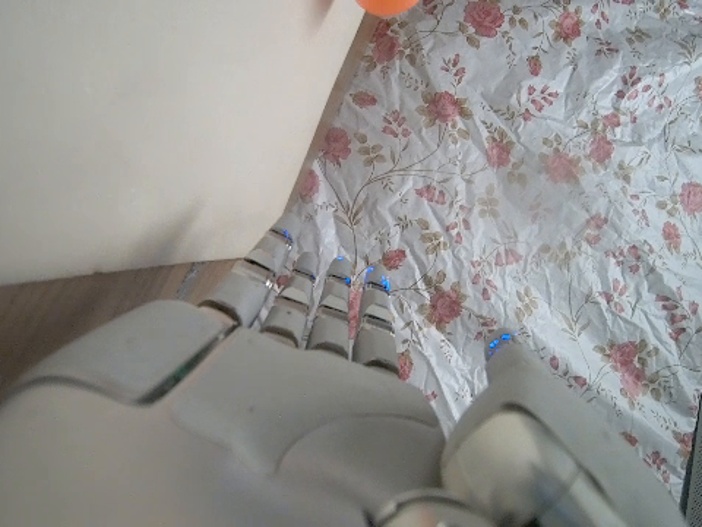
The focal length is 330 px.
What depth would a depth sensor at the camera report for the spot at (21, 224)?
4 inches

Judging by depth only, is the spot at (18, 284) nearer to the viewer than the spot at (473, 109)? (Y/N)
Y

How far apart, point to point, are the spot at (21, 224) and the spot at (473, 109)?
25 inches

How far away from the viewer does the spot at (454, 107) sit?
23 inches

How far away does the spot at (650, 394) sit from the point where this was shot?
22 inches

The spot at (392, 82): less than 50 inches from camera? (Y/N)
Y

